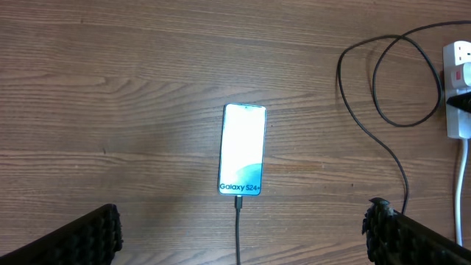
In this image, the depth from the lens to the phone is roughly 419mm.
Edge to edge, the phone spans 75mm.
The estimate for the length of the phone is 157mm.
